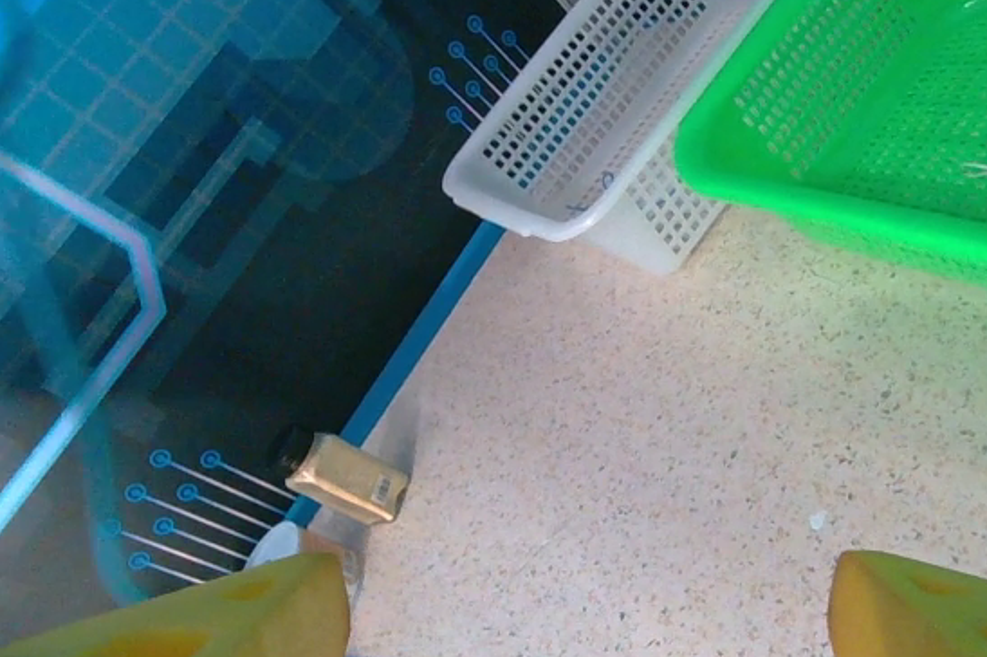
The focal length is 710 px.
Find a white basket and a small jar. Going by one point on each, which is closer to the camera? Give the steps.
White basket: at (571, 156), depth ≈ 65.7 cm
Small jar: at (323, 468), depth ≈ 52.6 cm
Comparison: 52.6 < 65.7
Answer: small jar
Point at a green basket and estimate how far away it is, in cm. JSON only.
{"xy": [948, 17], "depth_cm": 44.6}
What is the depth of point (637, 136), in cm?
63.9
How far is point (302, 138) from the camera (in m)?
0.68
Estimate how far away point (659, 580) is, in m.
0.37
